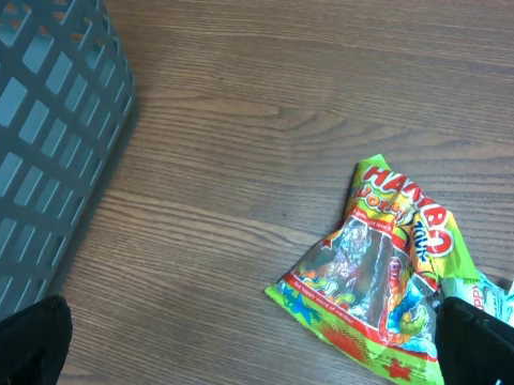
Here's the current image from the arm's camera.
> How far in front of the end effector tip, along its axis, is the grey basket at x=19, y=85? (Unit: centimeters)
13.3cm
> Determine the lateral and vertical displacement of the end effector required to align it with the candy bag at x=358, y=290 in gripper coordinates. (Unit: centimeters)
8.4cm right, 11.2cm down
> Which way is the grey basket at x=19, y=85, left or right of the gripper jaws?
Left
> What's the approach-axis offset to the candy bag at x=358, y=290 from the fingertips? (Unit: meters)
0.136m
